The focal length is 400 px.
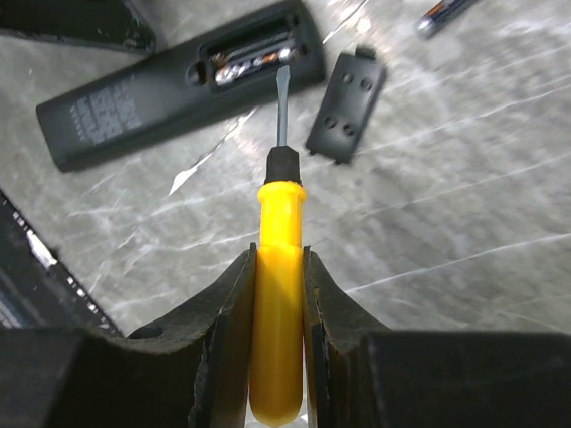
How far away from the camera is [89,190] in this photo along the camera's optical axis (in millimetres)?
270

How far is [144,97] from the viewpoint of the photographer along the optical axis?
0.755ft

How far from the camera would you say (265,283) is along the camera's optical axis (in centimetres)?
10.9

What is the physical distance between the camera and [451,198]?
215 millimetres

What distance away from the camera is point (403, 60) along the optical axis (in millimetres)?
208

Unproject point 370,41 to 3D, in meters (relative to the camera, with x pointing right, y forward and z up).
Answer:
(0.046, 0.210, 0.093)

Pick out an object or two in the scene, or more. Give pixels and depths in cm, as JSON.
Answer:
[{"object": "screwdriver", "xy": [278, 213], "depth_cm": 14.4}]

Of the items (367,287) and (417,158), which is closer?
(417,158)

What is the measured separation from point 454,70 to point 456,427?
0.21 metres

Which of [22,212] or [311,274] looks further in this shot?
[22,212]

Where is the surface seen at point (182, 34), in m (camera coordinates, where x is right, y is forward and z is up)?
(-0.061, 0.234, 0.106)

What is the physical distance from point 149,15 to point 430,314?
245 mm

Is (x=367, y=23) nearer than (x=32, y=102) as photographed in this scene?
Yes

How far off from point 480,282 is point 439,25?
141mm

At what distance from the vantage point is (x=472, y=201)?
213mm

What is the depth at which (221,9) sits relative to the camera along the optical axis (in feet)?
0.74

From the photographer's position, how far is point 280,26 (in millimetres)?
203
